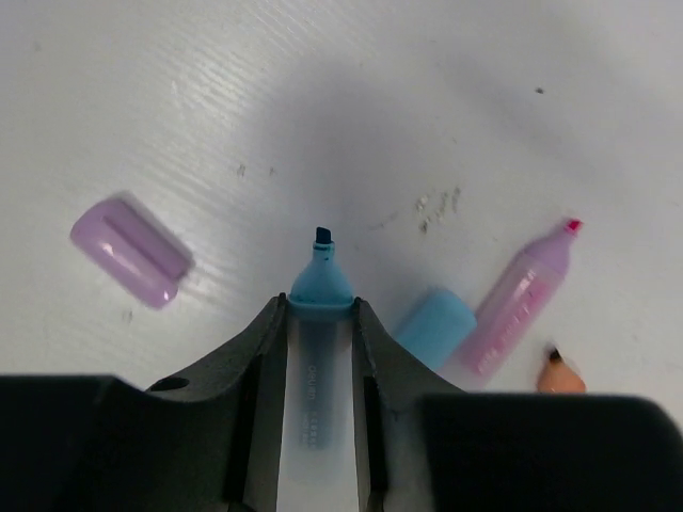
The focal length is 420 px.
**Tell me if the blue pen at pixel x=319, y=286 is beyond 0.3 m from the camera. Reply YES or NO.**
NO

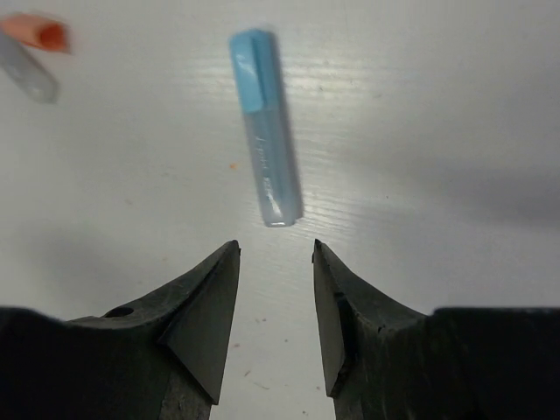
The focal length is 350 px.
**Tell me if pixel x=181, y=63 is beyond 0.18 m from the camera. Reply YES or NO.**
YES

